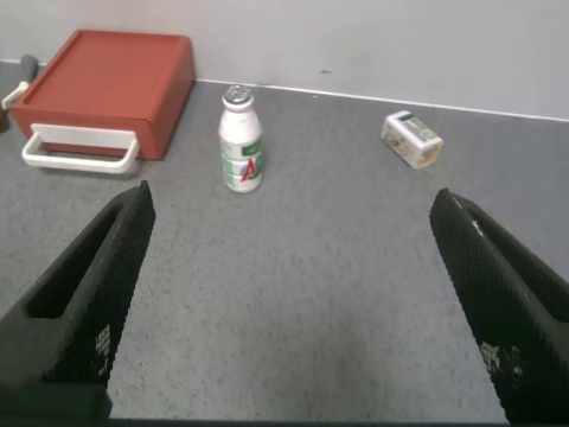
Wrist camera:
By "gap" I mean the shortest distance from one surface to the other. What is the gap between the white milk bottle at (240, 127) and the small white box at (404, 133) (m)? 0.20
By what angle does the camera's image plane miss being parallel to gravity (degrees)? 52
